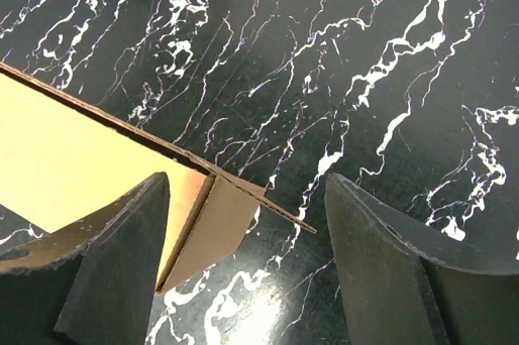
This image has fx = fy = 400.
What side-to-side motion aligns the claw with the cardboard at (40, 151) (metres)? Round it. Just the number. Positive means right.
-0.10
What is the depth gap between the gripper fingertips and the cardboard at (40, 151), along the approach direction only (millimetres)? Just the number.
38
